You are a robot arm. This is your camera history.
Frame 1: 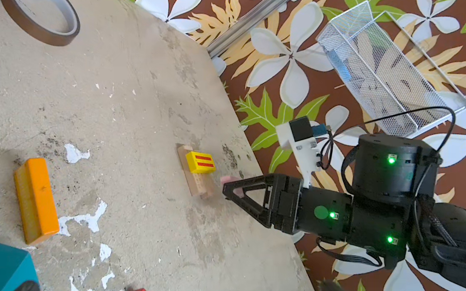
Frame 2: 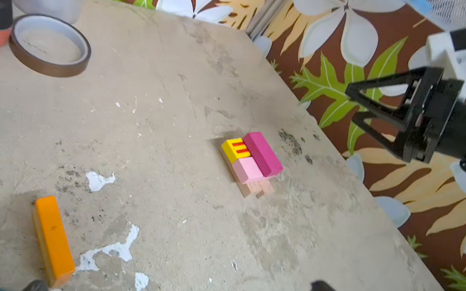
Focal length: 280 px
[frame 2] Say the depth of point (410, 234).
approximately 68.3 cm
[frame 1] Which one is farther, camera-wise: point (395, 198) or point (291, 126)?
point (291, 126)
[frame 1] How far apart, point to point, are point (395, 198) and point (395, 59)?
approximately 48.0 cm
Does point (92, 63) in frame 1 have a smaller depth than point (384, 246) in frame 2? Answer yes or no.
yes
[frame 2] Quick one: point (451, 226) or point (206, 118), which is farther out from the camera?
point (451, 226)
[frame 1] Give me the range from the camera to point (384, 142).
approximately 34.8 cm
